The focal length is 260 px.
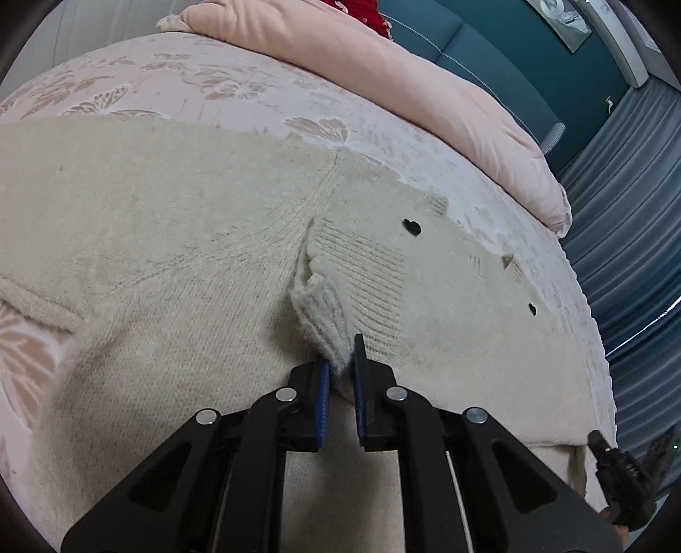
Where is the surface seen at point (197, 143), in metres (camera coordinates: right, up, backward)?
(-0.112, 0.104, -0.164)

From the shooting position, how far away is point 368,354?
125mm

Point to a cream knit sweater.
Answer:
[170, 255]

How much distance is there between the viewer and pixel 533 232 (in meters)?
0.690

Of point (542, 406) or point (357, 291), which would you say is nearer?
point (357, 291)

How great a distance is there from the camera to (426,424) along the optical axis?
0.063 m

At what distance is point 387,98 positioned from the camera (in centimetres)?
51.1

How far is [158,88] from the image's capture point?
7.08 inches

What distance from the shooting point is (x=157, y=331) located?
0.081 meters

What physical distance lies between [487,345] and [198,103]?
1.157 ft

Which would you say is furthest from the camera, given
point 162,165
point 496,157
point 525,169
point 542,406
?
point 525,169

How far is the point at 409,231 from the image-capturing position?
0.690 feet

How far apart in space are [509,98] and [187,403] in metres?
1.861

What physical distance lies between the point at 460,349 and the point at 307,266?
4.65 inches

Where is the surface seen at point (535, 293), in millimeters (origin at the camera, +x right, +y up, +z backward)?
(295, -26, -316)

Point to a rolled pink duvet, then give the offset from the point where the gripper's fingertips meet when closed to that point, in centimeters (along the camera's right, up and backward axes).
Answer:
(383,64), offset (9.9, 52.0, -31.7)

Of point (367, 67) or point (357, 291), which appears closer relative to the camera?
point (357, 291)

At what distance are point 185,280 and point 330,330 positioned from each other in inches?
2.68

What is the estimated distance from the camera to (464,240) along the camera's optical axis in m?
0.267
